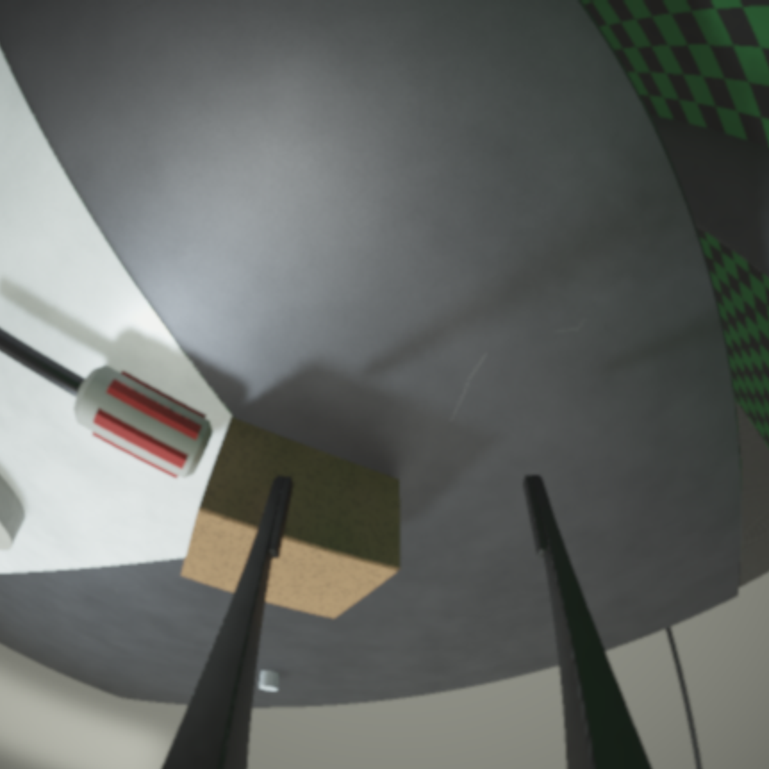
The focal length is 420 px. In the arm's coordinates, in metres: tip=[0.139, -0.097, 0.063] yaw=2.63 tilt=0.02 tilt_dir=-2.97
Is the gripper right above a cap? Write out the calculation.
Cap: at (268, 680)
Where the gripper would land: (406, 409)
Error right in the image ~ -0.168 m
Error up in the image ~ -0.413 m
Image right, in the arm's axes = (cos(yaw), sin(yaw)) = (cos(2.63), sin(2.63)) = (-0.872, 0.490)
Image up, in the arm's axes = (-sin(yaw), cos(yaw)) = (-0.490, -0.872)
Move = error right * image right + error up * image up = -0.168 * (-0.872, 0.490) + (-0.413) * (-0.490, -0.872) = (0.349, 0.278) m
Target = tip + move = (0.139, -0.097) + (0.349, 0.278) = (0.488, 0.181) m
Length of the move = sqrt(0.349**2 + 0.278**2) = 0.446 m
Lined up (within 0.02 m)? 0.446 >= 0.02, so no
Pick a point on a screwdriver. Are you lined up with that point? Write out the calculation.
Screwdriver: at (116, 407)
Where the gripper would land: (406, 409)
Error right in the image ~ -0.096 m
Error up in the image ~ 0.023 m
Image right, in the arm's axes = (cos(yaw), sin(yaw)) = (cos(2.63), sin(2.63)) = (-0.872, 0.490)
Image up, in the arm's axes = (-sin(yaw), cos(yaw)) = (-0.490, -0.872)
Move = error right * image right + error up * image up = -0.096 * (-0.872, 0.490) + 0.023 * (-0.490, -0.872) = (0.072, -0.067) m
Target = tip + move = (0.139, -0.097) + (0.072, -0.067) = (0.211, -0.164) m
Length of the move = sqrt(0.072**2 + (-0.067)**2) = 0.098 m
Lined up (within 0.02 m)? 0.098 >= 0.02, so no
